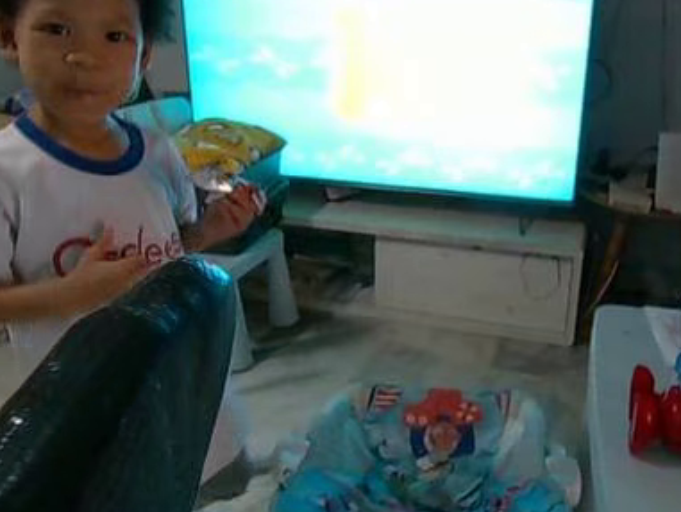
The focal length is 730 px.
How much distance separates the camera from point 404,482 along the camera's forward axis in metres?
1.173

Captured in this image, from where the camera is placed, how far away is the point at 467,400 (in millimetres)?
1305

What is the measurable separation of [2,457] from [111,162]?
815 mm

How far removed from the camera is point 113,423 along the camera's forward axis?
6.7cm

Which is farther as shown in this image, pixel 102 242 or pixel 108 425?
pixel 102 242

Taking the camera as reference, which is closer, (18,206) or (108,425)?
(108,425)

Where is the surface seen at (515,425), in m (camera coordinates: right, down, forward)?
(0.298, 0.287, 1.218)

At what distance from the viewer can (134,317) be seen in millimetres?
78

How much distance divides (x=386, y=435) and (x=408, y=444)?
0.041 meters

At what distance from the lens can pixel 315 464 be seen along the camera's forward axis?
3.390 ft

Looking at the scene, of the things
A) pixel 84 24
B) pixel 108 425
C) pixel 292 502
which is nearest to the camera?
pixel 108 425

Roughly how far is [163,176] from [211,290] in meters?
0.831

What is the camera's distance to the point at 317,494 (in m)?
0.952

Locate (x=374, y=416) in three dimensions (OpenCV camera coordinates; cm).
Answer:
(6.1, 28.2, 128.9)

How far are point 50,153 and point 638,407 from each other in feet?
2.245

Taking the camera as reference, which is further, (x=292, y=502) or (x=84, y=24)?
(x=292, y=502)

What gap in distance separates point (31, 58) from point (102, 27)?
0.248ft

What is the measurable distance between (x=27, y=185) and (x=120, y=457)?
31.08 inches

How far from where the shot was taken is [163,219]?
88.1cm

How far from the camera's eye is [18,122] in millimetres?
815

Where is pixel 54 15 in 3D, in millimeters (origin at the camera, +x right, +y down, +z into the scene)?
(-276, -234, 728)

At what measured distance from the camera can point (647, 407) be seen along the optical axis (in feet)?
2.450

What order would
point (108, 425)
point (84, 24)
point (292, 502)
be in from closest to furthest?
point (108, 425), point (84, 24), point (292, 502)
